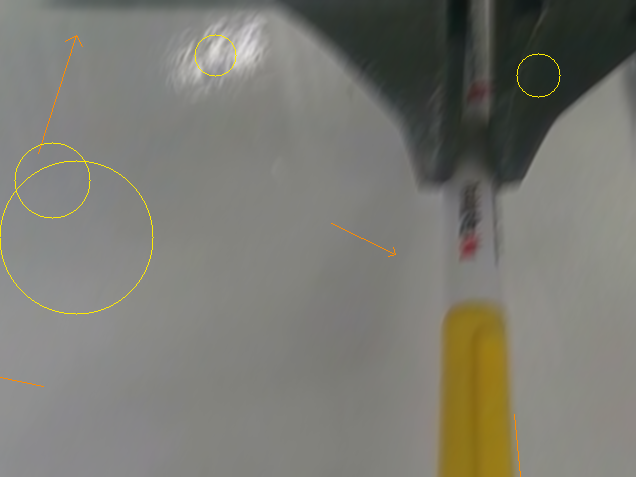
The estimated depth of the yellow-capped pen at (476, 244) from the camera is 13.0 cm.
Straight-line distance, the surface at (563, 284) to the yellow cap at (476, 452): 8.6 cm.
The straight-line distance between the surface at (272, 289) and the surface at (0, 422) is 8.2 cm.
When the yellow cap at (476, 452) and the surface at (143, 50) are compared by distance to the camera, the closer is the yellow cap at (476, 452).
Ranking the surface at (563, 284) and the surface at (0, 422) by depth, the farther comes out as the surface at (0, 422).
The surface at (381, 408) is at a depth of 19.0 cm.
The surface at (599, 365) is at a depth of 17.8 cm.
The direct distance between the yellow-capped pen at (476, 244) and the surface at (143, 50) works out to 12.1 cm.
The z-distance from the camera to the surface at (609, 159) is 18.2 cm.
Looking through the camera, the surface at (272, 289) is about 19.9 cm away.
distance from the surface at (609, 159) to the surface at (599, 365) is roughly 5.0 cm
